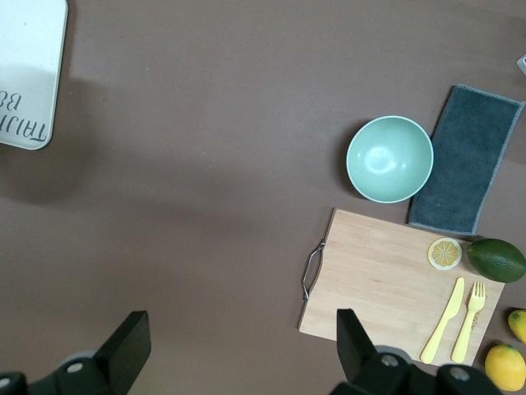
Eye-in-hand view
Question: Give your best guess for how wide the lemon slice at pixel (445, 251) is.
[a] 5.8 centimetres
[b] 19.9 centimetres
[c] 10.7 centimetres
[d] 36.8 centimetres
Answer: a

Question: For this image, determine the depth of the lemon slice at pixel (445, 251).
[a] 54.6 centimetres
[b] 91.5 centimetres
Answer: a

